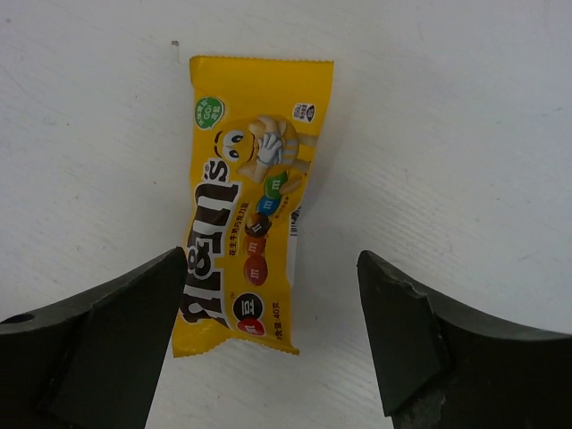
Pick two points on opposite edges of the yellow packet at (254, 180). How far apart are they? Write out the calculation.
True size ≈ 12.5 cm
Endpoints: (244, 339), (262, 59)
Size in the image = √((262 - 244)² + (339 - 59)²) = 281 px
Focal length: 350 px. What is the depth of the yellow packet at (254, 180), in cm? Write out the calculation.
Depth = focal length × true size / size in the image = 350 × 12.5 / 281 = 15.6 cm
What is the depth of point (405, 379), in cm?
9.1
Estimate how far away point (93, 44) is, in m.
0.17
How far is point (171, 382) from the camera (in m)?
0.19
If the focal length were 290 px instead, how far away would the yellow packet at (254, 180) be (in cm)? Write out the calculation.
Depth = focal length × true size / size in the image = 290 × 12.5 / 281 = 12.9 cm
